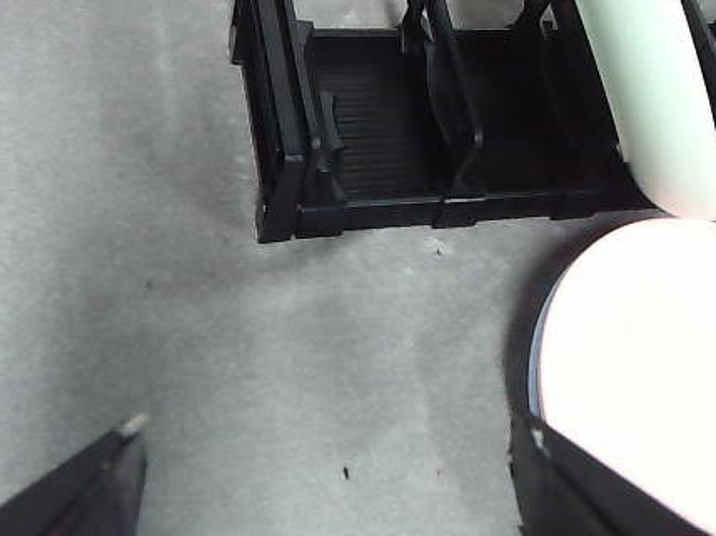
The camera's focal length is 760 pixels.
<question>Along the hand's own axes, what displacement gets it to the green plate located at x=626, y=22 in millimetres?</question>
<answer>110 millimeters right, 53 millimeters up, 192 millimeters forward</answer>
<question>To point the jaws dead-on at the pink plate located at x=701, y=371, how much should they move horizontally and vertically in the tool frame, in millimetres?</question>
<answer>190 millimeters right, 121 millimeters down</answer>
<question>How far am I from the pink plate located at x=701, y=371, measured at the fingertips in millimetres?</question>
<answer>330 millimeters</answer>
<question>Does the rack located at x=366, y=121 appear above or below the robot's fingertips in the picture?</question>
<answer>above</answer>
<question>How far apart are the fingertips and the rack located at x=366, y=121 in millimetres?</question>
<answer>301 millimeters</answer>
